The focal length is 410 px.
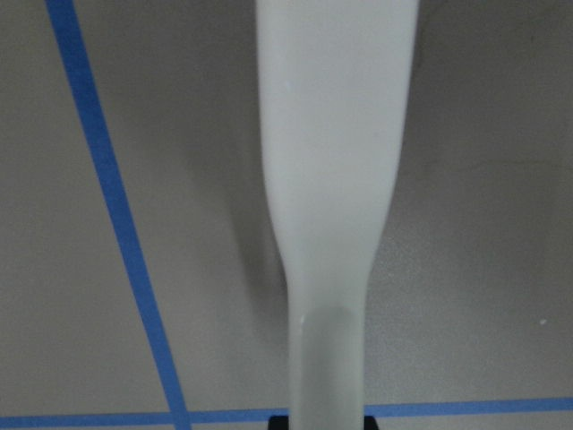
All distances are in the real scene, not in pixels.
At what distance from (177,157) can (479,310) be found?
157mm

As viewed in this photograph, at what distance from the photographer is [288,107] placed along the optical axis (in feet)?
0.367

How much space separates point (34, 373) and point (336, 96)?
227 mm

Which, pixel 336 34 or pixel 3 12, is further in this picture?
pixel 3 12

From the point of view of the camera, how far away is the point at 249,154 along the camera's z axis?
168 mm

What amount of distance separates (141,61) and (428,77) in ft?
0.347

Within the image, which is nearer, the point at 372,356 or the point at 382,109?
the point at 382,109

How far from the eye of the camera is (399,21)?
0.361 feet

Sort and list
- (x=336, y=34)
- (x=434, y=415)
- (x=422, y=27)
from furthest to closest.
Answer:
(x=434, y=415) → (x=422, y=27) → (x=336, y=34)

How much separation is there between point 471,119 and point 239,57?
0.091 m

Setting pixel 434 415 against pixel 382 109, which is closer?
pixel 382 109

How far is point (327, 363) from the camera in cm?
12.7

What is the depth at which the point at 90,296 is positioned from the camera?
20.3 cm

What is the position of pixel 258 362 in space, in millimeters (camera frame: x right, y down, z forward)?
(-16, 79, 219)

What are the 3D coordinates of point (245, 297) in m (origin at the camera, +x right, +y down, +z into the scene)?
(-0.020, 0.041, 0.200)

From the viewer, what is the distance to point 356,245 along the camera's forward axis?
122 mm

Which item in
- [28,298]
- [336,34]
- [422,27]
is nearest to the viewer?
[336,34]

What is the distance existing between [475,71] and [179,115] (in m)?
0.112

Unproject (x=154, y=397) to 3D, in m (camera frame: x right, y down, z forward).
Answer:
(-0.075, 0.104, 0.233)

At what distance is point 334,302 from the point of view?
12.5 centimetres

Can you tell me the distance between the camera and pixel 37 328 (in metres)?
0.213

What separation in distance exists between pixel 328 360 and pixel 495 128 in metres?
0.109

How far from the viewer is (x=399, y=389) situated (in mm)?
225
